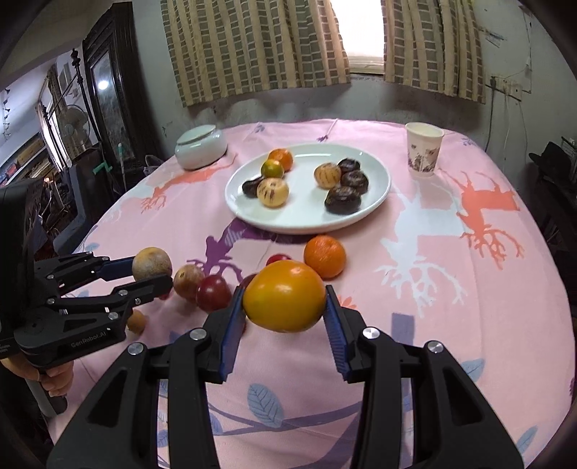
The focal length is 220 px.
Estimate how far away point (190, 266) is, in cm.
23.3
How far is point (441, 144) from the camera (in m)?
0.397
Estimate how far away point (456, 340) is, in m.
0.141
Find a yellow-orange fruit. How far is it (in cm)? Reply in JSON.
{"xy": [285, 296], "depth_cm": 9.6}
